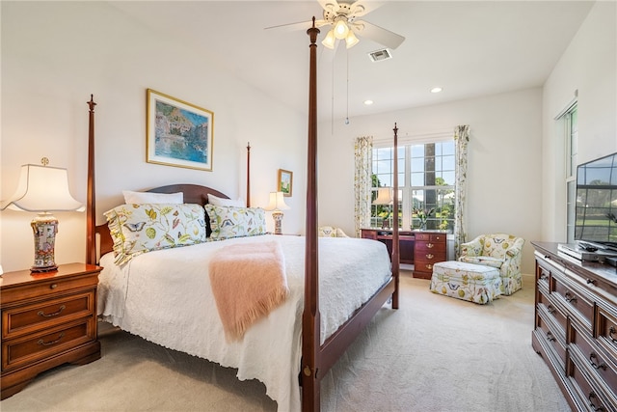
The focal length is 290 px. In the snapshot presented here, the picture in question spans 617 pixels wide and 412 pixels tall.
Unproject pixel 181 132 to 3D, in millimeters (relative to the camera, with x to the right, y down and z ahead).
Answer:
(-1436, -830, 3234)

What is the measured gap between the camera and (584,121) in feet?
8.93

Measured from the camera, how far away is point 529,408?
1.63 metres

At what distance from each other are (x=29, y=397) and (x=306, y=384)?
167 centimetres

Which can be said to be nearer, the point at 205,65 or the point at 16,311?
the point at 16,311

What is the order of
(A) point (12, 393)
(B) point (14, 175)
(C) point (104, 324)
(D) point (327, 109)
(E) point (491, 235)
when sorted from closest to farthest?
(A) point (12, 393), (B) point (14, 175), (C) point (104, 324), (E) point (491, 235), (D) point (327, 109)

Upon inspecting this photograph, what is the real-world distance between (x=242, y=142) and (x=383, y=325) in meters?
2.99

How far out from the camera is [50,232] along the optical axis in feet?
6.39

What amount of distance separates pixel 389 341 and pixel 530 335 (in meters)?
1.29

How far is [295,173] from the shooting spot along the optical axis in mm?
5352

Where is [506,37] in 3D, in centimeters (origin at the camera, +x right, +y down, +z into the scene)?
(203, -173, 293)

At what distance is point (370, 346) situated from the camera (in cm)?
232

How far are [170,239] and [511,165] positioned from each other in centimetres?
485

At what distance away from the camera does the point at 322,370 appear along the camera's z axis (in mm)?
1510

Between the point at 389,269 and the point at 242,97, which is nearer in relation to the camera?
the point at 389,269

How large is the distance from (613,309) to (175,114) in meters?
3.67

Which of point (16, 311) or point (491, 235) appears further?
point (491, 235)

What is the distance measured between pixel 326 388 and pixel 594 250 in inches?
71.3

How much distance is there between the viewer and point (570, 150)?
3561 mm

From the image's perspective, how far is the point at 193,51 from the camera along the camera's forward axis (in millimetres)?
3328

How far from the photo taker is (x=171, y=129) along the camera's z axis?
10.3 ft

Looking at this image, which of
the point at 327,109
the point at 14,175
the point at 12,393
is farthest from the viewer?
the point at 327,109

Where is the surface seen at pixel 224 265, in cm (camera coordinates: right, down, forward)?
(-50, 36, 171)
